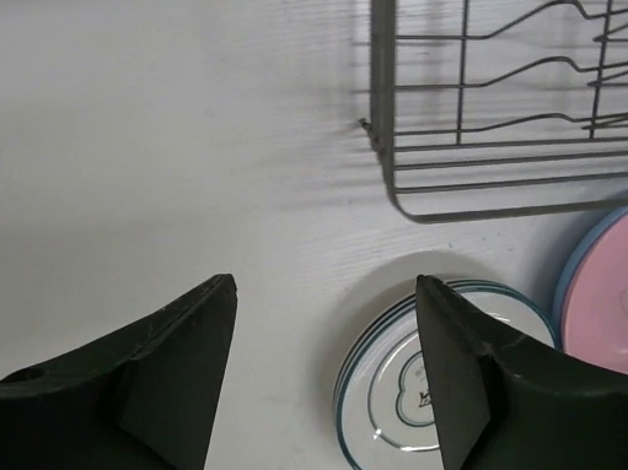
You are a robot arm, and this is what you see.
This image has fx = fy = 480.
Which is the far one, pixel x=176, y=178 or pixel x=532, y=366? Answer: pixel x=176, y=178
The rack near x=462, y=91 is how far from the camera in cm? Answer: 33.7
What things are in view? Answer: Wire rack, stacked white round plates or lids, pink and blue round items, gripper fingers
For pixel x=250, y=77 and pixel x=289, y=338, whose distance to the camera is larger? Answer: pixel x=289, y=338
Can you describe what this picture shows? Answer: Two dark gripper fingers reach over a pale surface with a grey wire rack, a stack of white round plates or lids with dark rims, and a pink round item beside a blue one at the right edge.
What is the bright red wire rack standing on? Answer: The rack is grey, not red; it's on a pale surface.
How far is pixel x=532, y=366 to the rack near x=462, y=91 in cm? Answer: 29.8
